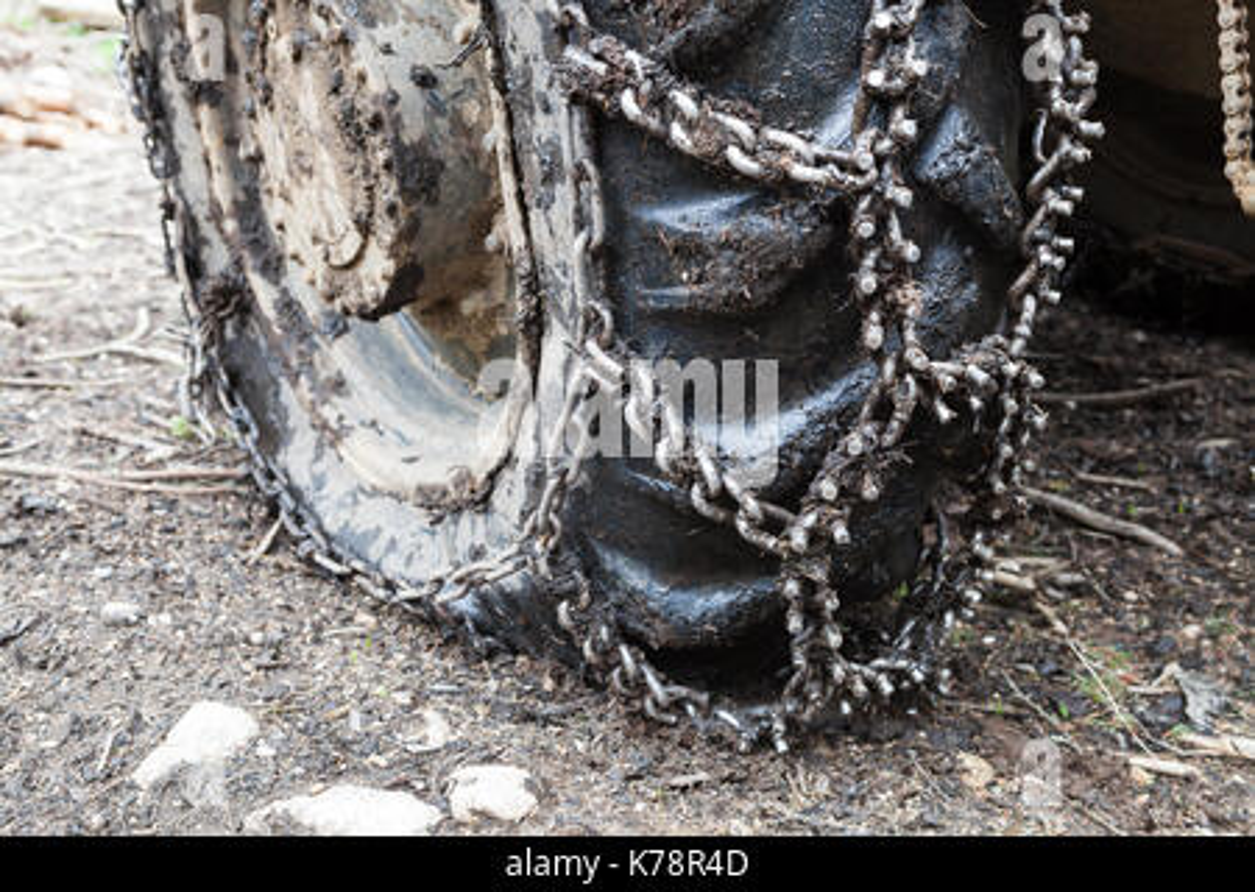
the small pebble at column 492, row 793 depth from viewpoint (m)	1.82
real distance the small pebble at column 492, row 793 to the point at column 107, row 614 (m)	0.54
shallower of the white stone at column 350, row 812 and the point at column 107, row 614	white stone at column 350, row 812
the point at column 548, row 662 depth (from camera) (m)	2.02
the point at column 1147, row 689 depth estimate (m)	2.04
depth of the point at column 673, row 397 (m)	1.81
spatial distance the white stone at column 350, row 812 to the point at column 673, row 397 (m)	0.47
